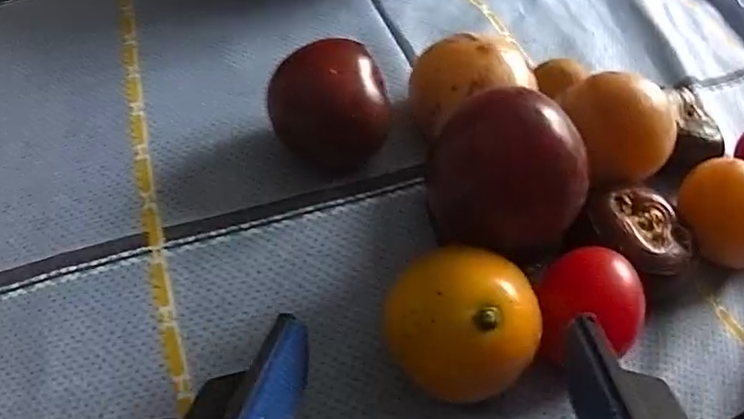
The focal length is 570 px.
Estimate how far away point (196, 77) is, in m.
0.195
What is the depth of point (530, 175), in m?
0.126
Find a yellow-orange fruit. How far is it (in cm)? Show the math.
Position in the image: (463, 322)
Opposite edges: (404, 270), (522, 375)
Size in pixels = √((522 − 404)² + (375 − 270)²) = 158 px
Real size ≈ 3.5 cm
Distance = focal length × real size ÷ size in pixels = 570 × 3.5 ÷ 158 = 12.6 cm
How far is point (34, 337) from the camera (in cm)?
12.1
